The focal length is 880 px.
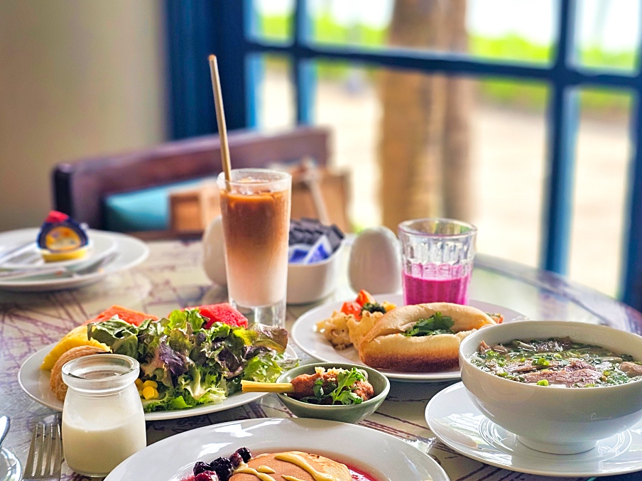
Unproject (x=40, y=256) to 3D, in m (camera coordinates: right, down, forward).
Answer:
(-0.56, 0.03, 1.77)

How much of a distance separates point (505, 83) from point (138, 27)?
166 centimetres

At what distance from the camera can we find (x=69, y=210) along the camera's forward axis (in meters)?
2.72

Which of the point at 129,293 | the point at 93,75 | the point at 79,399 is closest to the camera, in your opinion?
the point at 79,399

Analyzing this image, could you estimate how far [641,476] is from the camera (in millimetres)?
967

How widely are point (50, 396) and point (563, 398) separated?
0.63 metres

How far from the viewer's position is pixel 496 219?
326cm

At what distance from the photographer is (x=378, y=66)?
336 cm

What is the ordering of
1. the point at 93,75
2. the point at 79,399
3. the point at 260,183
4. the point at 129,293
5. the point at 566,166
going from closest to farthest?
1. the point at 79,399
2. the point at 260,183
3. the point at 129,293
4. the point at 566,166
5. the point at 93,75

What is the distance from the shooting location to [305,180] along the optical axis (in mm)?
2808

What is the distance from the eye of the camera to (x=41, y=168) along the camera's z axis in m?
3.74

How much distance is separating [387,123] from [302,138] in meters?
0.37

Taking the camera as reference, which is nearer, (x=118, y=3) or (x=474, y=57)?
(x=474, y=57)

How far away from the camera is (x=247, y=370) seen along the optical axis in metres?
1.15

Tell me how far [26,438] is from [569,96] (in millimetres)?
2195

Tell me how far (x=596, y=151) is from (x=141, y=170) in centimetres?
148

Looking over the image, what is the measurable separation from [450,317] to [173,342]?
0.40 meters

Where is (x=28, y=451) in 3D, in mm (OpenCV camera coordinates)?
(-338, 244, 1020)

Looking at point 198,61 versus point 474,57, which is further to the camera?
point 198,61

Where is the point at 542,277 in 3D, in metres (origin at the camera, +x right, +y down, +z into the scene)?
(0.44, 0.07, 1.72)

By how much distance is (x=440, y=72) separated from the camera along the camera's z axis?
3.15 m

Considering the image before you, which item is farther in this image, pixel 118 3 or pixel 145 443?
pixel 118 3

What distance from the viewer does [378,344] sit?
3.94 ft
